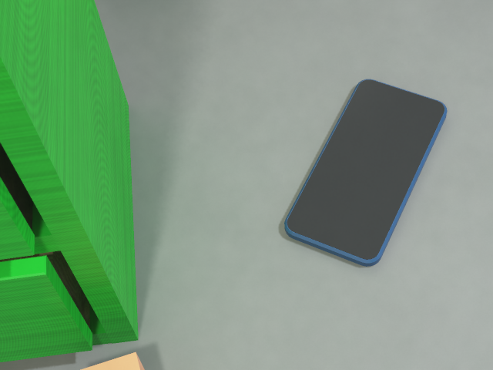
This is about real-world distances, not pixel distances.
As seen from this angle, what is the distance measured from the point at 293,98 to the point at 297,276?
0.15 meters

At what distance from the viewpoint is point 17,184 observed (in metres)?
0.47

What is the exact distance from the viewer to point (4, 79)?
37.5cm

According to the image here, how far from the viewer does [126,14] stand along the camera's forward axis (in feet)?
2.53

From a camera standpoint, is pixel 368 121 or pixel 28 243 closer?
pixel 28 243

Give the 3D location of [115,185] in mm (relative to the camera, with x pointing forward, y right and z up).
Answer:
(605, -87, 0)

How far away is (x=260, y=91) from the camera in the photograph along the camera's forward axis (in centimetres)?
71.6

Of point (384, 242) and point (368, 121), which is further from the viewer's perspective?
point (368, 121)

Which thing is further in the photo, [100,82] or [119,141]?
[119,141]

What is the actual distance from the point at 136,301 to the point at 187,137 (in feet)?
0.46

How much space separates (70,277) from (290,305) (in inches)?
5.96

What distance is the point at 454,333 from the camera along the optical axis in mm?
596

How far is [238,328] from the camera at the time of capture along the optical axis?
611 mm

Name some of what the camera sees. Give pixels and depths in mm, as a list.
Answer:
- phone [366, 172]: 658 mm

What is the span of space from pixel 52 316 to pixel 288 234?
18.2cm

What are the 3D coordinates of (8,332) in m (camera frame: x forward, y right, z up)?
(0.554, -0.146, -0.090)

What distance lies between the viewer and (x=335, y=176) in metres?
0.66

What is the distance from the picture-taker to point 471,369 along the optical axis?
58.2 centimetres
